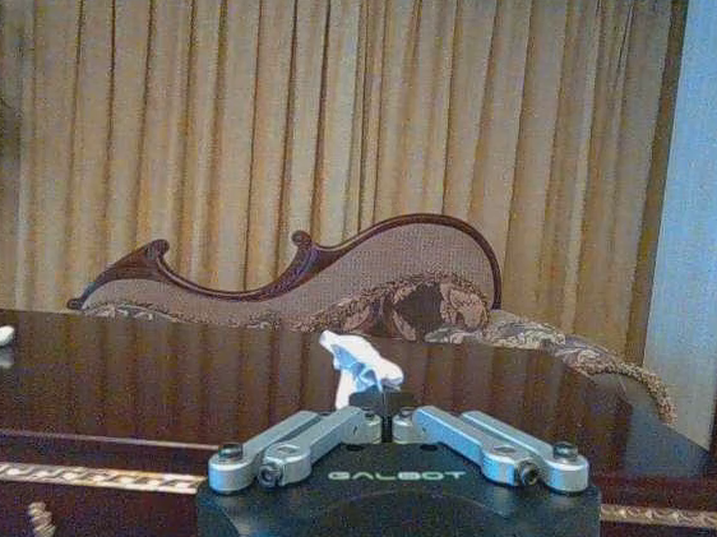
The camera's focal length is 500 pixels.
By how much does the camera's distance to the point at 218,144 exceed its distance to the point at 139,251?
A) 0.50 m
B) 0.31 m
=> A
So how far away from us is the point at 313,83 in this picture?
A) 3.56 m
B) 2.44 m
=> B
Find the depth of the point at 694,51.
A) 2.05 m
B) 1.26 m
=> A
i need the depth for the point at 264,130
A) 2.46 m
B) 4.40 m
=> A
